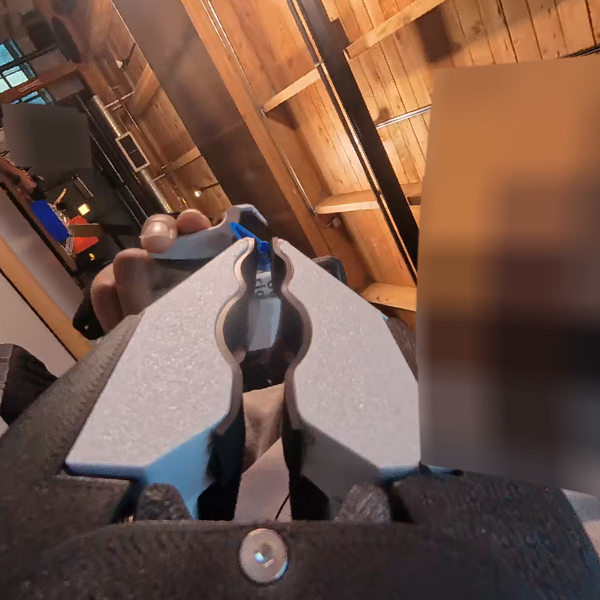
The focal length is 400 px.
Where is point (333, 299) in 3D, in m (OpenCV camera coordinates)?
(0.008, -0.001, 0.103)

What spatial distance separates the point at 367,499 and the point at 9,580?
0.048 meters

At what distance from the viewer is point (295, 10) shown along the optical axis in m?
2.895

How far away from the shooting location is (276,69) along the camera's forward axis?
3.970m

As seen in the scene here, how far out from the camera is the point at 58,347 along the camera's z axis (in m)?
0.603

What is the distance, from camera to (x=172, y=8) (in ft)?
12.246

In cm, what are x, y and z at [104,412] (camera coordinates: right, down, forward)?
(-3.5, 2.0, 7.1)

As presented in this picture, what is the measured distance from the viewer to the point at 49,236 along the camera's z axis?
2.423 meters

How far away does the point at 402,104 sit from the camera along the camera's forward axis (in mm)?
3239

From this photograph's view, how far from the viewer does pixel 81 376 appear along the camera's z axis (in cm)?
7.7

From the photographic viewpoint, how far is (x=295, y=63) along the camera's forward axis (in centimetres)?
373.3

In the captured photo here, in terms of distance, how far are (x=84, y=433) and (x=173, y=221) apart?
0.167 m

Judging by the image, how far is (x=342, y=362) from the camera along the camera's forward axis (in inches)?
3.37

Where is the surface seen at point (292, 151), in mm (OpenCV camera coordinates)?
(-108, -1680, 4416)
